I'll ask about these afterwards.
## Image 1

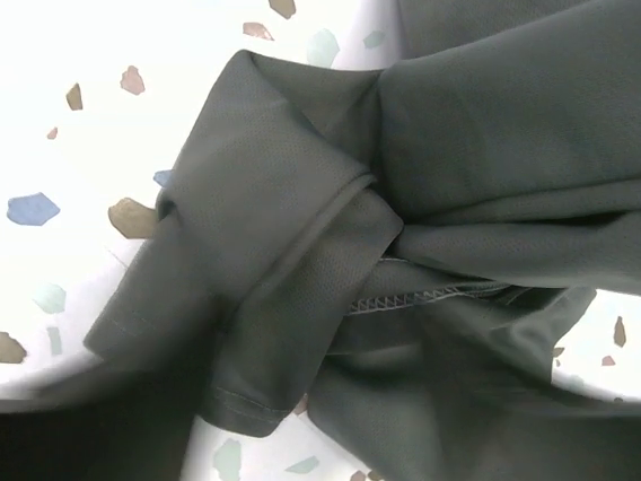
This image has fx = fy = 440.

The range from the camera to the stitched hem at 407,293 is 15.5 cm.
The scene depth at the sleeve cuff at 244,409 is 15.9 cm.
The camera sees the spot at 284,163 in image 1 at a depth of 14.7 cm.
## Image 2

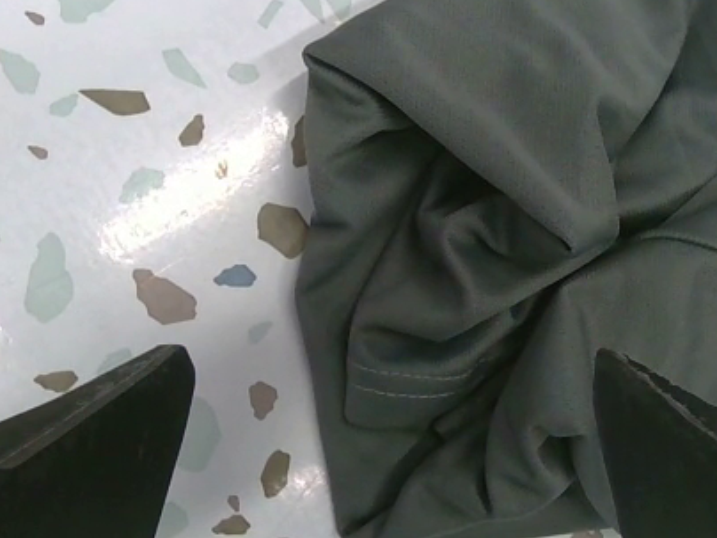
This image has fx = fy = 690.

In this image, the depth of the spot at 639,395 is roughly 11.3 cm.
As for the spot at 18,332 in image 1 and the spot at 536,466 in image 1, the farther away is the spot at 18,332 in image 1.
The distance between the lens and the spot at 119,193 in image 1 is 16.6 cm.
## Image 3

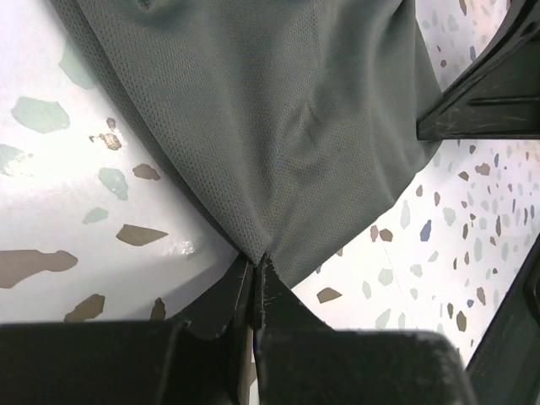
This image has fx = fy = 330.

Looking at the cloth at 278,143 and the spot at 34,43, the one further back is the cloth at 278,143.
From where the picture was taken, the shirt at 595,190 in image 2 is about 18.7 cm away.
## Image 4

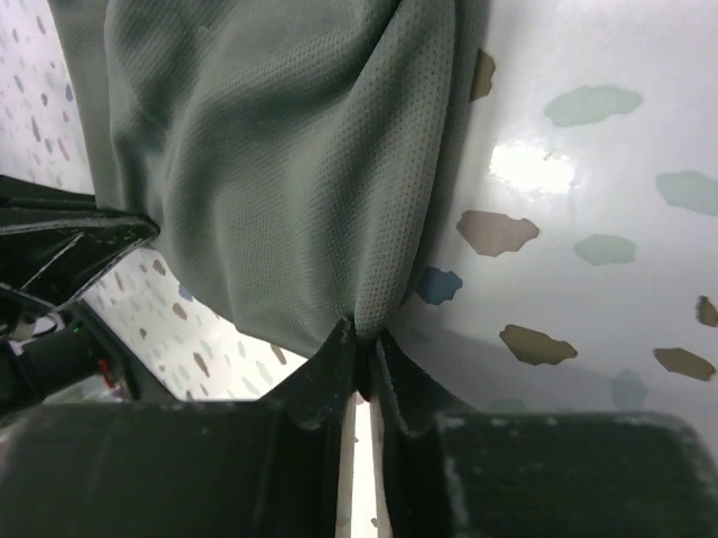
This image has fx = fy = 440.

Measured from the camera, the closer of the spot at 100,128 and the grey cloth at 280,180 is the grey cloth at 280,180.
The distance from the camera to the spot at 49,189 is 22.9 cm.
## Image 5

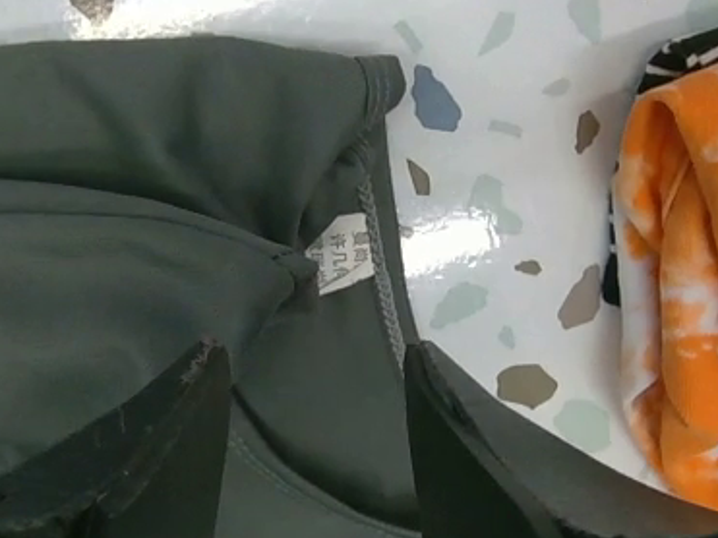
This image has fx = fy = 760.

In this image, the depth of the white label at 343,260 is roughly 23.6 cm.
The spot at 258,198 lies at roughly 21.4 cm from the camera.
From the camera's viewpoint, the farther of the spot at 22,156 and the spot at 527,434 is the spot at 22,156.
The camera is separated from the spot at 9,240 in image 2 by 19.8 cm.
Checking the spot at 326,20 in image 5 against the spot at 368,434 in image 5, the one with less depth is the spot at 326,20 in image 5.
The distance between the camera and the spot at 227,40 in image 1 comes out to 17.7 cm.
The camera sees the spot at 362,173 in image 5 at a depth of 22.5 cm.
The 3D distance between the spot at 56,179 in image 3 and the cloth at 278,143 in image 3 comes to 9.1 cm.
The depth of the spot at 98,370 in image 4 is 48.2 cm.
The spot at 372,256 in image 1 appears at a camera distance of 15.1 cm.
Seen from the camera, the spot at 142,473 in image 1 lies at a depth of 7.7 cm.
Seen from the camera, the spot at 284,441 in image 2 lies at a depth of 21.5 cm.
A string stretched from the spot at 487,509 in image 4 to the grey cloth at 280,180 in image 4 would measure 13.3 cm.
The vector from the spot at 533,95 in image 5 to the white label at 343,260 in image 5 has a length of 7.6 cm.
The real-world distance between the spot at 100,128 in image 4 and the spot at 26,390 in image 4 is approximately 33.9 cm.
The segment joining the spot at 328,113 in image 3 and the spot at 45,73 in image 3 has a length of 12.6 cm.
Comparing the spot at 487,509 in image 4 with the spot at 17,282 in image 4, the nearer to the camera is the spot at 487,509 in image 4.
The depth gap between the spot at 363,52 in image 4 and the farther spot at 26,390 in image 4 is 31.8 cm.
